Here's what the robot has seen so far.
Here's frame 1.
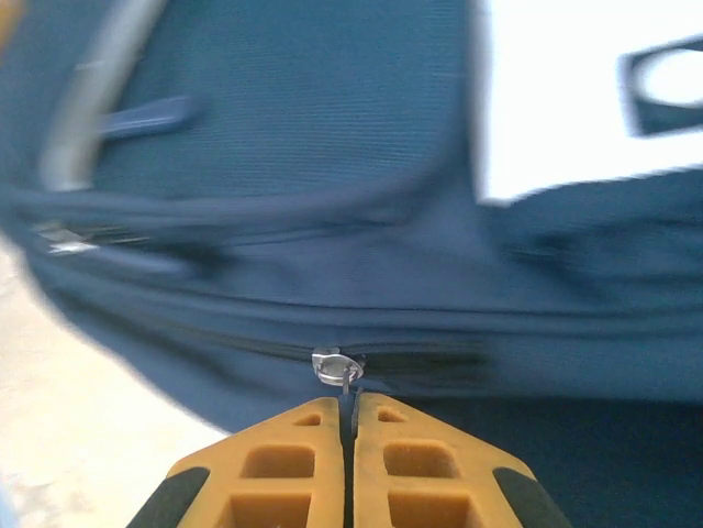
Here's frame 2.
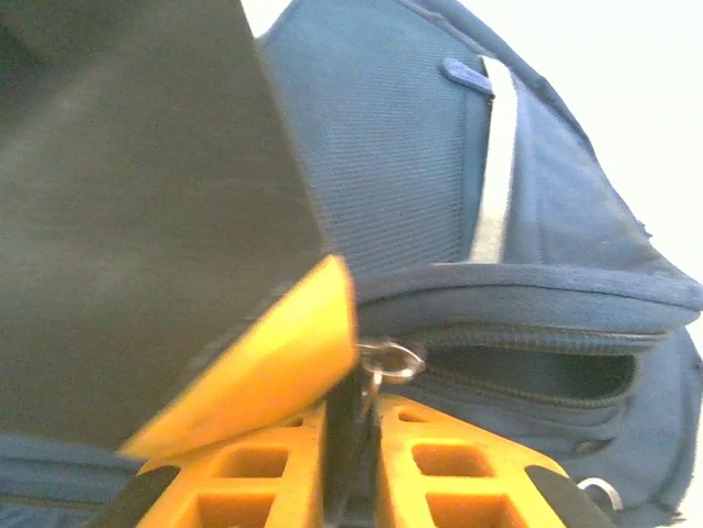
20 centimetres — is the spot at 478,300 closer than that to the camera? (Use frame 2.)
Yes

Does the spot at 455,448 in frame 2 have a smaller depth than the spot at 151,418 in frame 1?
Yes

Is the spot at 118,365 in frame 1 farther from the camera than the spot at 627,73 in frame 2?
No

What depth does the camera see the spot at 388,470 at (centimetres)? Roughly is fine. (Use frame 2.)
6

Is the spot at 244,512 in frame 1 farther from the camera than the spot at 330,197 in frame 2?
No

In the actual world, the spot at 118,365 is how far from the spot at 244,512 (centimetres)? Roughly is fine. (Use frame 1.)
22

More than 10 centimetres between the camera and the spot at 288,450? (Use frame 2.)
No

